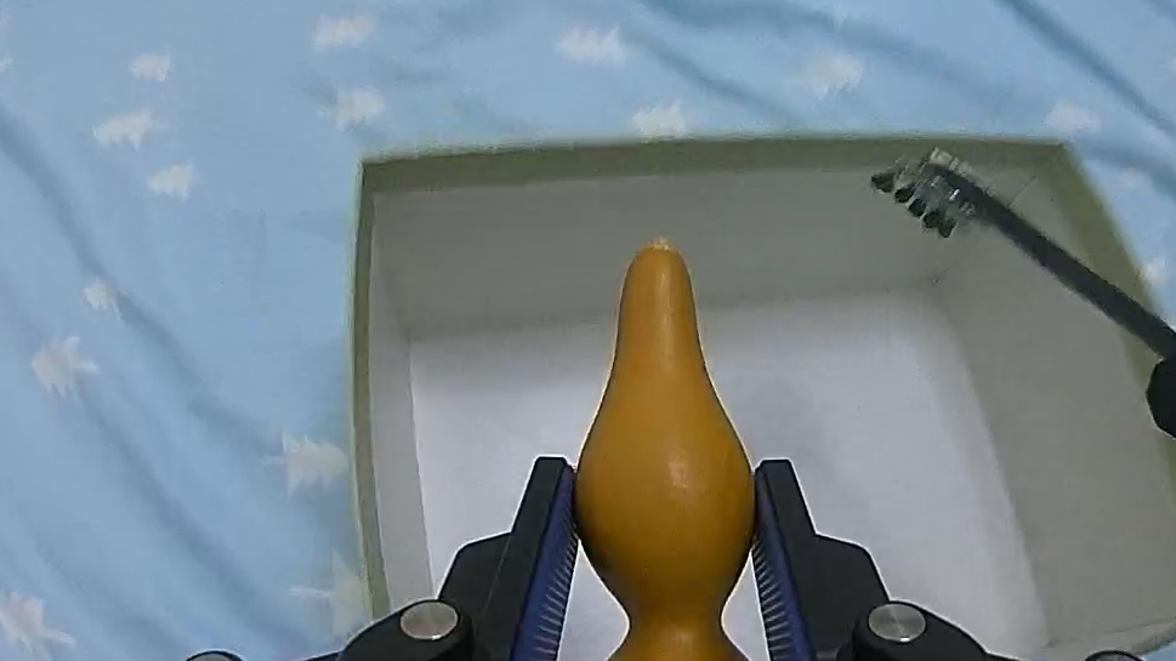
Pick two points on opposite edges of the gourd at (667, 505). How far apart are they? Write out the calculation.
True size ≈ 2.7 cm
Edge pixels: (576, 510), (754, 502)
Size in the image = √((754 − 576)² + (510 − 502)²) = 178 px
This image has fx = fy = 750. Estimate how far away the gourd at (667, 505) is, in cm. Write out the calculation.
Depth = focal length × true size ÷ size in the image = 750 × 2.7 ÷ 178 = 11.4 cm
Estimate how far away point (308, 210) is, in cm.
30.0
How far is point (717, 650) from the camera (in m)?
0.104
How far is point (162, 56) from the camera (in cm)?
33.3
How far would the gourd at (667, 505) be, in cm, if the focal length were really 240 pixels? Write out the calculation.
Depth = focal length × true size ÷ size in the image = 240 × 2.7 ÷ 178 = 3.6 cm
